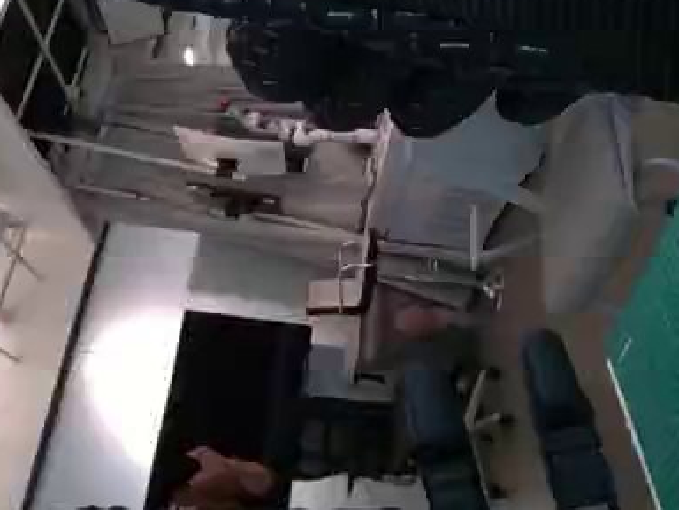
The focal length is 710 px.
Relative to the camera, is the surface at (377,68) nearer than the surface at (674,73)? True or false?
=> false
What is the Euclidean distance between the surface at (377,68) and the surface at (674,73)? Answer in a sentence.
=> That's roughly 6.4 cm.
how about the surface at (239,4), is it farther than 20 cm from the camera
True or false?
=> false
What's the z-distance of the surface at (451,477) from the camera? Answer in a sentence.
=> I'd say 24.6 cm.
